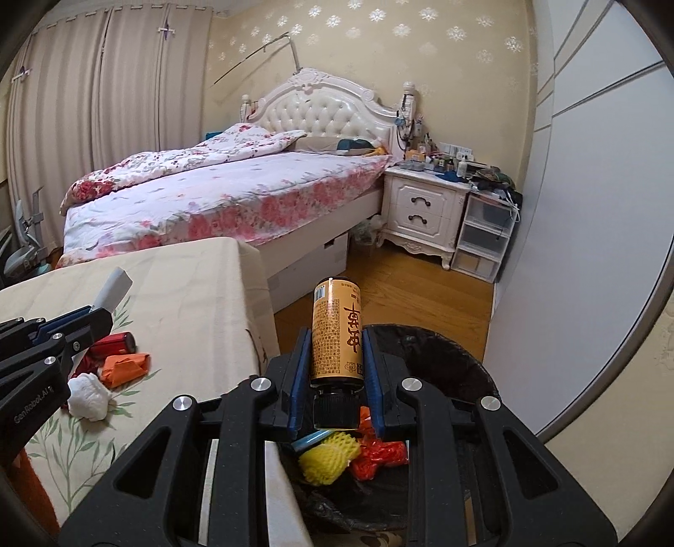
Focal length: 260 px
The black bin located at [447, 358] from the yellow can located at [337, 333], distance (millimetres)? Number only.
275
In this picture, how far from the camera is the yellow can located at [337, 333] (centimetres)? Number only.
10.9
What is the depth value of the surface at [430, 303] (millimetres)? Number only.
1304
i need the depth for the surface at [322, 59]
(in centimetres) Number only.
173.9
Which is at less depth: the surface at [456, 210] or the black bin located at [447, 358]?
black bin located at [447, 358]
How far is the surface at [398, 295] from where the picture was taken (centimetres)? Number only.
134.1
